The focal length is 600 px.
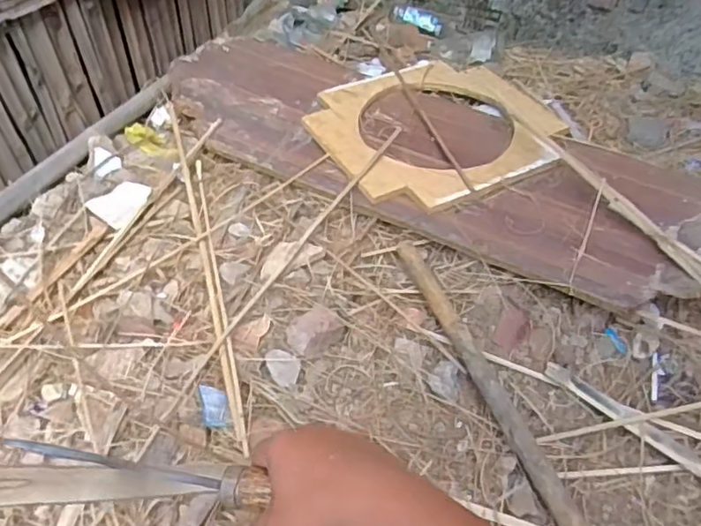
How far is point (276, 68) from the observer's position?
4.775 feet

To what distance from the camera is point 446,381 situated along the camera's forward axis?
36.85 inches

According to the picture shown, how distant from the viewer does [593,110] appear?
1.341m

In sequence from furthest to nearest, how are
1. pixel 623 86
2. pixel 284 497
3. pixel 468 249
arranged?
pixel 623 86, pixel 468 249, pixel 284 497

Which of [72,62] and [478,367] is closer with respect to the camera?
[478,367]

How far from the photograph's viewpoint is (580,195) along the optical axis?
3.641 feet

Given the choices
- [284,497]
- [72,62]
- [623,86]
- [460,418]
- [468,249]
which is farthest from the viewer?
[623,86]

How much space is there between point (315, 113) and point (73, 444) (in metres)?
0.794

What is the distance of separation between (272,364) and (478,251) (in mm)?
397

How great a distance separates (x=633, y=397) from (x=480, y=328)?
0.252 meters

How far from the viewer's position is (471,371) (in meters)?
0.916

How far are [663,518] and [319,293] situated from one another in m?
0.605

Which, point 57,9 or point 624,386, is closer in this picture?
point 624,386

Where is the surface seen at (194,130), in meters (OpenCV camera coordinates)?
(-0.341, -0.291, 1.308)

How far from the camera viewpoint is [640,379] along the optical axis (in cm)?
94.7

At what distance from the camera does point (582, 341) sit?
99.1 centimetres

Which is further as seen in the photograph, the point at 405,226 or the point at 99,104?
the point at 99,104

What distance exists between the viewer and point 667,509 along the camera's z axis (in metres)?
0.809

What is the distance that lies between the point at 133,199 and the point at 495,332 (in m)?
0.714

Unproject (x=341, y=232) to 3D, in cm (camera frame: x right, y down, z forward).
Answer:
(-1.7, -5.7, 112.7)

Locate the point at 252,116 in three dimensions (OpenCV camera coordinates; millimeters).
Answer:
(-215, -319, 1308)

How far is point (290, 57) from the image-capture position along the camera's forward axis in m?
1.496

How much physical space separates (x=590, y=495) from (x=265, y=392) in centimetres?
48.5
